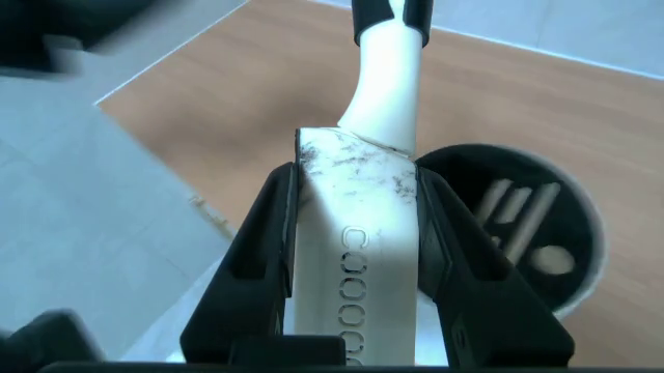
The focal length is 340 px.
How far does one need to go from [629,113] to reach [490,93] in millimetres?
204

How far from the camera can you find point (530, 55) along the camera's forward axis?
25.98 inches

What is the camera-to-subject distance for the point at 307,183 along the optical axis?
0.404 feet

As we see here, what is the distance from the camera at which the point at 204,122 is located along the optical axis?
2.437 ft

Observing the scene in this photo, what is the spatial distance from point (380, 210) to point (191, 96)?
0.81 m

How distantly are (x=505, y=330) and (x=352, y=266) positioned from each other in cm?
5.9

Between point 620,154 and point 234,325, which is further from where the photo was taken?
point 620,154

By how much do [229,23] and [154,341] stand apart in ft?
4.41

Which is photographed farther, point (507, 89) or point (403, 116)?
point (507, 89)

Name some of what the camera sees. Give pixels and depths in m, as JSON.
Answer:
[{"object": "utensil", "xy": [389, 83], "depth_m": 0.125}]

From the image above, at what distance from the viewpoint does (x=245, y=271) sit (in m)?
0.09

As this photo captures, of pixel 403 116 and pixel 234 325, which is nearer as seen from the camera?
pixel 234 325

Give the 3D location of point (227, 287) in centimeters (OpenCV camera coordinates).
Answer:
(-2.4, 2.4, 7.9)

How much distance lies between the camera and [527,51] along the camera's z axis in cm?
66.8

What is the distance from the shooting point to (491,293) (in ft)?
0.25

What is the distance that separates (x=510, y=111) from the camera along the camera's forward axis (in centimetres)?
58.3

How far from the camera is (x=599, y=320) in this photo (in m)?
0.37

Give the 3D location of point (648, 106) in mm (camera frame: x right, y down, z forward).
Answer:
(492, -122, 523)
